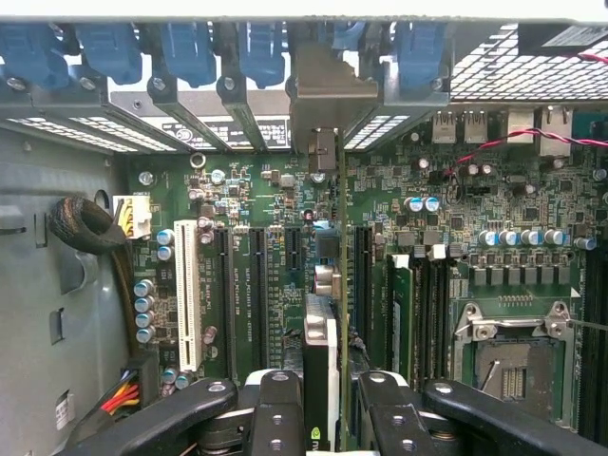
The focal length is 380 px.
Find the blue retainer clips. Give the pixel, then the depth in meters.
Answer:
(190, 47), 0.095 meters

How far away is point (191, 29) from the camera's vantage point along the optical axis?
0.093 m

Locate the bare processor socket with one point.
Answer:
(503,366)

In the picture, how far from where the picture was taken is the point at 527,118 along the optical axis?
193 mm

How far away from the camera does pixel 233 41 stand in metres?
0.102

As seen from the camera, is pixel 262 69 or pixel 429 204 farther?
pixel 429 204

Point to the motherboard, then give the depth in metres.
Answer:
(256,190), 0.220 metres

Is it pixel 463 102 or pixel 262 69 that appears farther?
pixel 463 102

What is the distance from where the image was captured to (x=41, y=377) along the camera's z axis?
15.2 cm

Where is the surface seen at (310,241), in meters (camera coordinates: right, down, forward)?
(0.004, 0.006, 0.222)

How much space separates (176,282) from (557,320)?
233 mm

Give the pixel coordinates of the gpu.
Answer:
(321, 370)

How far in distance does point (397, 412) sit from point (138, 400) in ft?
0.550

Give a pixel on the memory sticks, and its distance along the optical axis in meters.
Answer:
[399,304], 0.208 meters

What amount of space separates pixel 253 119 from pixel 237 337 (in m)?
0.139

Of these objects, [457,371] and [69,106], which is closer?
[69,106]

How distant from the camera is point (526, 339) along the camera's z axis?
0.751 feet

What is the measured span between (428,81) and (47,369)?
182mm

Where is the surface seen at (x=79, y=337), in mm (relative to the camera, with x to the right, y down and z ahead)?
(-108, 51, 179)

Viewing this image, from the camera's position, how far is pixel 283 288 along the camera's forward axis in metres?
0.224

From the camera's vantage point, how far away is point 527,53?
94 mm

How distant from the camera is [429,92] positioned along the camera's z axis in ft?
0.363
